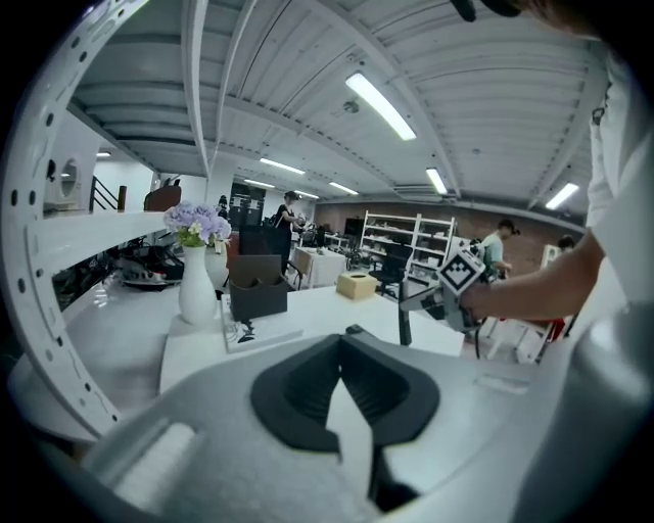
Tell me how far it is between the remote @ (404, 323) and the point at (360, 154). Give it in cm. Answer in a sentence.

It's about 375 cm.

In terms of distance to the camera, which is greater: the point at (360, 154) or the remote @ (404, 323)? Answer in a sentence.

My answer is the point at (360, 154).

closest to cam between the point at (348, 214) and the point at (222, 157)? Answer in a sentence.

That's the point at (222, 157).

Which one is deeper in the image, the point at (209, 223) or the point at (244, 128)? Answer in a sentence.

The point at (244, 128) is the more distant one.

